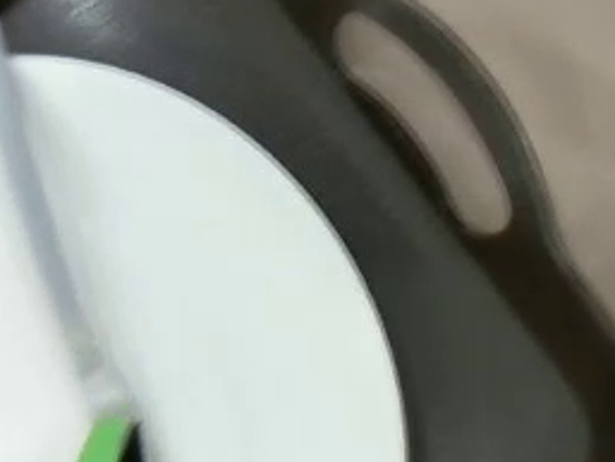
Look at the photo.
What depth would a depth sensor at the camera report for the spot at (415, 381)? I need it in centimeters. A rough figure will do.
28 cm
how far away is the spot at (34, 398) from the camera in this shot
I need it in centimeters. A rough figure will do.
27 cm
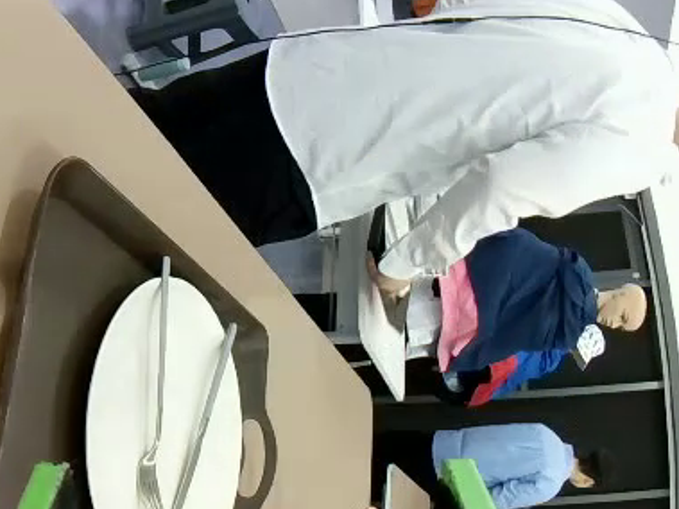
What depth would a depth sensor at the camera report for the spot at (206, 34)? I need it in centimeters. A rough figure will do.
253 cm
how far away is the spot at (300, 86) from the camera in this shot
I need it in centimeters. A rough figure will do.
103 cm
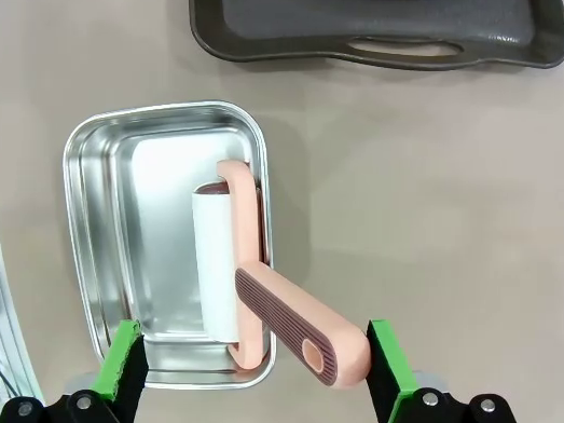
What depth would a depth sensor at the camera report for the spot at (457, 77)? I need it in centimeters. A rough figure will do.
27 cm
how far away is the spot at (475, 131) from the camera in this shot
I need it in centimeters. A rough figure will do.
27 cm
